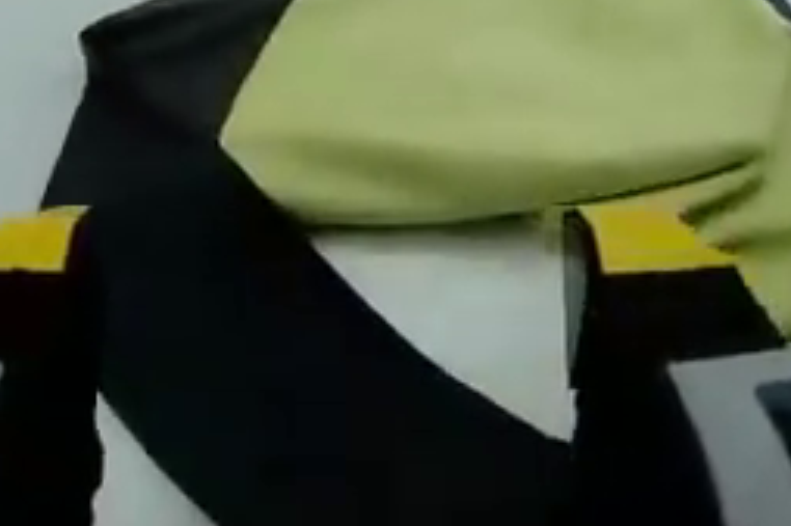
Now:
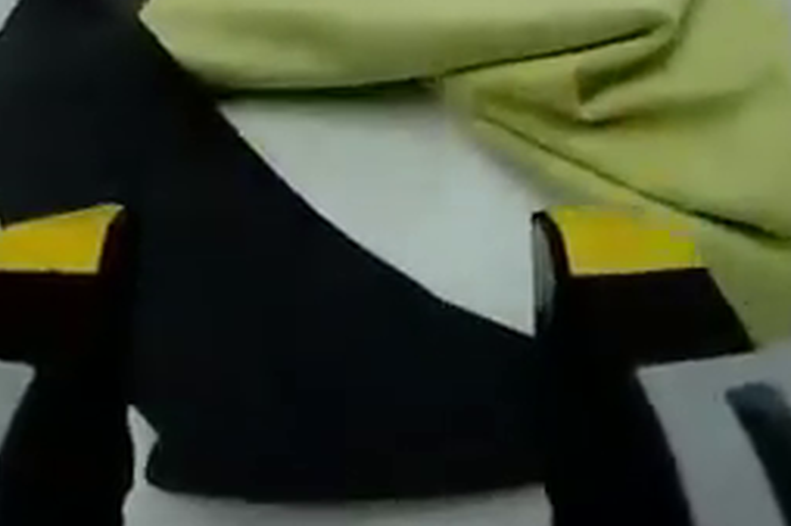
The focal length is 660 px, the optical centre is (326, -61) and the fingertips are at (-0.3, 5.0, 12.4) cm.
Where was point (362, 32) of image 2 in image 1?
[448, 160]
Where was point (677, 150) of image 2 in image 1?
[763, 274]
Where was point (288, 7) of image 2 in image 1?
[368, 129]
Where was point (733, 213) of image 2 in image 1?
out of view
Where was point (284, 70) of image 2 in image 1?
[375, 204]
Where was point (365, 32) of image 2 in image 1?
[451, 160]
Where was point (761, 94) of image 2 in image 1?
out of view
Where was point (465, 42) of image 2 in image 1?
[558, 173]
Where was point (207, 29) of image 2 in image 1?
[287, 154]
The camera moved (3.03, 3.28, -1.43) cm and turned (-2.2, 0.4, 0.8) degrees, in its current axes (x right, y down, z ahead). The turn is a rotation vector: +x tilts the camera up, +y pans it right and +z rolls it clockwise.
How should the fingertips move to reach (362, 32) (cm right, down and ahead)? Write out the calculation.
Same point in image 1: (448, 160)
Lens distortion: too large to triangulate
Depth ≈ 20.7 cm
Right of the camera = (x - centre x) × depth / focal length = (362 - 326) × 20.7 / 660 = 1.1 cm
Down from the camera = (y - centre y) × depth / focal length = (32 - (-61)) × 20.7 / 660 = 2.9 cm
Offset = (right, down, depth) - fingertips = (1.1, 2.9, 20.7) - (-0.3, 5.0, 12.4) = (1.4, -2.1, 8.3) cm
Is that point where the fingertips would close? no
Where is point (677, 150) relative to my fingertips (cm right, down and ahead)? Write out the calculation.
Same point in image 1: (763, 274)
Lens distortion: too large to triangulate
Depth ≈ 16.6 cm
Right of the camera ≈ 10.3 cm
Down from the camera ≈ 6.2 cm
Offset = (right, down, depth) - fingertips = (10.3, 6.2, 16.6) - (-0.3, 5.0, 12.4) = (10.6, 1.2, 4.2) cm
Is that point where the fingertips would close? no
